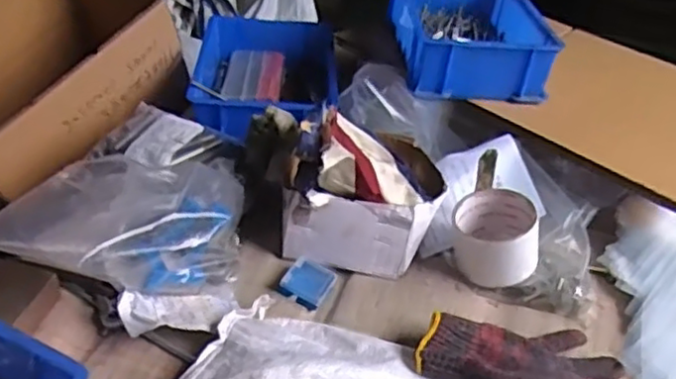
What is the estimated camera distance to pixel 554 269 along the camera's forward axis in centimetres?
69.0

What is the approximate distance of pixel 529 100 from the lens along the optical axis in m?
0.810

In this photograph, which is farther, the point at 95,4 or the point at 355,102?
the point at 95,4

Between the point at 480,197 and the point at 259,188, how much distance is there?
0.231 metres

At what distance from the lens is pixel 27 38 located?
0.996 meters

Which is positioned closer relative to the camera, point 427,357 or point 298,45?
point 427,357

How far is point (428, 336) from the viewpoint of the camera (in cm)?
57.4

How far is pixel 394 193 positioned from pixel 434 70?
18.3 centimetres

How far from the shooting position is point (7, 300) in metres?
0.592

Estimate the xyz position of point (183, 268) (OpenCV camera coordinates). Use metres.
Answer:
(-0.136, 0.071, 0.617)

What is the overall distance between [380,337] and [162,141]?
1.046ft

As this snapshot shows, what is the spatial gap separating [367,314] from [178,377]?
0.594 feet

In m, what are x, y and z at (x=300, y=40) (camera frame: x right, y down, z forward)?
(-0.055, -0.223, 1.041)

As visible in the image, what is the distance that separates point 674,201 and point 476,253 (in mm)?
213

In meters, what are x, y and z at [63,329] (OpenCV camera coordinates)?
(-0.236, 0.121, 0.605)

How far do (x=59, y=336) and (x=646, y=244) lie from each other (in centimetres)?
57.1

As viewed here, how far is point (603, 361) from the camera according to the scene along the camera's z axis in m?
0.584

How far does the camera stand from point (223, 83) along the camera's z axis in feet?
3.092

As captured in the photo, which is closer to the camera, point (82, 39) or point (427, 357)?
point (427, 357)

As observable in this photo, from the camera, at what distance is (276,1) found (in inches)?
53.40

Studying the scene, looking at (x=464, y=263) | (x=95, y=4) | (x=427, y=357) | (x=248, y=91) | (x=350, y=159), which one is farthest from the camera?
(x=95, y=4)

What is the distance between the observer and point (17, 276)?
0.608 meters

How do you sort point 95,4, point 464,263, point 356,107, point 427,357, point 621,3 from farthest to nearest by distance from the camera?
point 621,3
point 95,4
point 356,107
point 464,263
point 427,357
